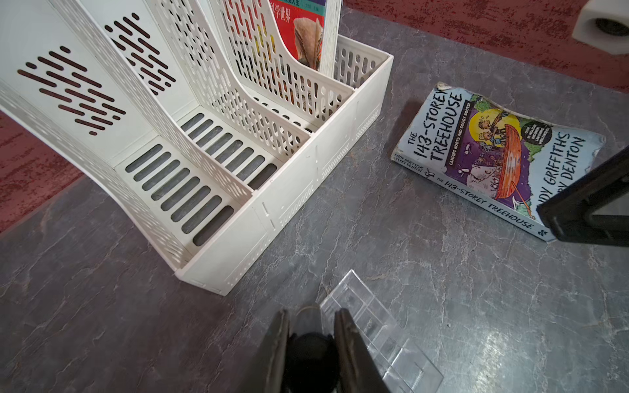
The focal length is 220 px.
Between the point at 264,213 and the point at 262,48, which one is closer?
the point at 264,213

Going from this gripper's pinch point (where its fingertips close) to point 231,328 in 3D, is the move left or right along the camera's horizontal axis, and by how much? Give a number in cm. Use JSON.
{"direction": "left", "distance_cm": 8.1}

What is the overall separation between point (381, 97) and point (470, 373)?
1.024 ft

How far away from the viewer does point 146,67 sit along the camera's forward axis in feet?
0.965

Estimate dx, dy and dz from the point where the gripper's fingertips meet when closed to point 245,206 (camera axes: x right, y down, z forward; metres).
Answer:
(-0.056, -0.042, 0.090)

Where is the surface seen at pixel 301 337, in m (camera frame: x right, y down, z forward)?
(-0.004, 0.051, 0.084)

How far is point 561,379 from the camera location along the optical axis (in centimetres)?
19.3

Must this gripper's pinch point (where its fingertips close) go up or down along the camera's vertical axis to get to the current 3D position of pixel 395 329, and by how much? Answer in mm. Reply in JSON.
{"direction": "down", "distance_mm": 73}

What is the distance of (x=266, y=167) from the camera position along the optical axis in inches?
12.37

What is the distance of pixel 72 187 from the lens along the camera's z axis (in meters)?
0.316

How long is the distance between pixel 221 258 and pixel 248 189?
0.061 meters

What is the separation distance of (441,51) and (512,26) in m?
0.146

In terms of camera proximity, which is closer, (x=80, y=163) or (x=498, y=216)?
(x=80, y=163)

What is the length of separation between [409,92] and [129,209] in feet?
1.370

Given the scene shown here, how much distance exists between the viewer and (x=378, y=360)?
0.205 metres

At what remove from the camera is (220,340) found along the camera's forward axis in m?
0.218

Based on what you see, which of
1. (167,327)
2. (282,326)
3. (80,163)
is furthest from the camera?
(167,327)

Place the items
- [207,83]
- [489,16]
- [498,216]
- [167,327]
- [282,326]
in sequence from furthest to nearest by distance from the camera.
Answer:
[489,16]
[207,83]
[498,216]
[167,327]
[282,326]

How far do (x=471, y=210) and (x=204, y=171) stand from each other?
1.141 feet

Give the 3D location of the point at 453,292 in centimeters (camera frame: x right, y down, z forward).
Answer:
(14.8, 9.5, 22.9)

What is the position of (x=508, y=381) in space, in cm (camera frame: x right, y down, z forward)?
(17.4, 15.4, 19.4)

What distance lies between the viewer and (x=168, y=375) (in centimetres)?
20.7

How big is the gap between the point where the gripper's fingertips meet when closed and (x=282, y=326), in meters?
0.019

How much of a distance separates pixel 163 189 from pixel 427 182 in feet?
1.174

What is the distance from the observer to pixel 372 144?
32.9 centimetres

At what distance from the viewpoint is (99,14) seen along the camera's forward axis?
9.45 inches

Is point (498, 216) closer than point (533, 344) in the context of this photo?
No
